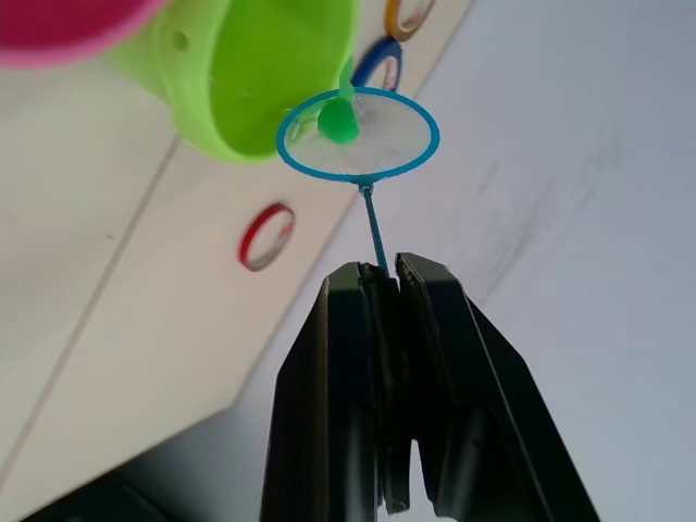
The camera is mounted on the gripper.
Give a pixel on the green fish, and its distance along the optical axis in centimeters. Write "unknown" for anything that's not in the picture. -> (338, 122), 21.0 cm
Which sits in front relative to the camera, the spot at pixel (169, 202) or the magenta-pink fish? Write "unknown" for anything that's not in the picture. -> unknown
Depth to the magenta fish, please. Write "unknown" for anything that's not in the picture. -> unknown
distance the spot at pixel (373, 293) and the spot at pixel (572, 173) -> 66.3 cm.
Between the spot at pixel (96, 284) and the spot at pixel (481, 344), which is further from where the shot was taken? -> The spot at pixel (96, 284).
